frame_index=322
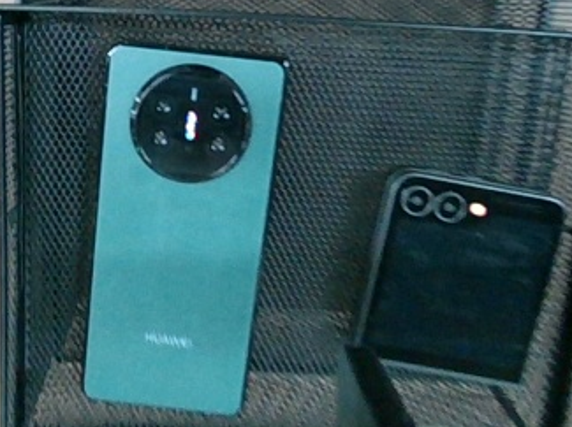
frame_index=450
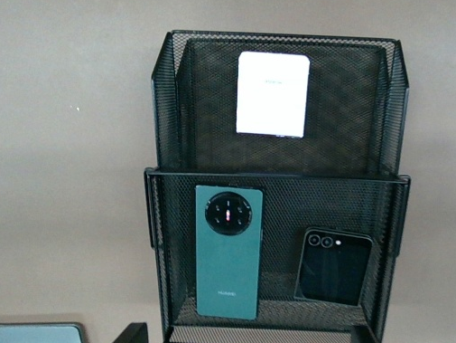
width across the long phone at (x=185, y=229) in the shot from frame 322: 2.6 inches
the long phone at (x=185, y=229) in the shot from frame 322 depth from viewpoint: 10.7 inches
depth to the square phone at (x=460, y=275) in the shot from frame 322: 10.8 inches
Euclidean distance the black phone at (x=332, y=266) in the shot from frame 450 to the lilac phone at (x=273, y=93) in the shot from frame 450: 7.8 inches
